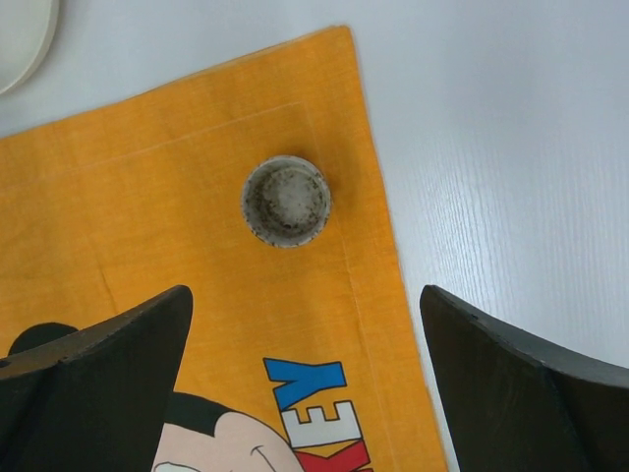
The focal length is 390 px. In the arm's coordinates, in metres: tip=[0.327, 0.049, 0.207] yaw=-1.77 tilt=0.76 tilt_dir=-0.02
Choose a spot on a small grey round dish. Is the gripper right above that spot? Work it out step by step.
Small grey round dish: pixel (287, 199)
Where the gripper would land: (343, 235)
Error right in the picture ≈ -0.049 m
Error up in the picture ≈ 0.030 m
Picture right, in the arm's axes = (cos(yaw), sin(yaw)) = (cos(-1.77), sin(-1.77)) = (-0.198, -0.980)
Picture up, in the arm's axes = (-sin(yaw), cos(yaw)) = (0.980, -0.198)
Move = error right × picture right + error up × picture up = -0.049 × (-0.198, -0.980) + 0.030 × (0.980, -0.198) = (0.039, 0.042) m
Goal = tip + move = (0.327, 0.049) + (0.039, 0.042) = (0.366, 0.091) m
Length of the move = √(0.039² + 0.042²) = 0.057 m
Lined up (within 0.02 m)? 0.057 ≥ 0.02, so no
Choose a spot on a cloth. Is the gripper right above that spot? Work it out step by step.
Cloth: pixel (121, 192)
Where the gripper would land: (343, 235)
Error right in the picture ≈ -0.211 m
Error up in the picture ≈ 0.034 m
Picture right, in the arm's axes = (cos(yaw), sin(yaw)) = (cos(-1.77), sin(-1.77)) = (-0.198, -0.980)
Picture up, in the arm's axes = (-sin(yaw), cos(yaw)) = (0.980, -0.198)
Move = error right × picture right + error up × picture up = -0.211 × (-0.198, -0.980) + 0.034 × (0.980, -0.198) = (0.075, 0.200) m
Goal = tip + move = (0.327, 0.049) + (0.075, 0.200) = (0.402, 0.249) m
Length of the move = √(0.075² + 0.200²) = 0.214 m
Lined up (within 0.02 m)? 0.214 ≥ 0.02, so no
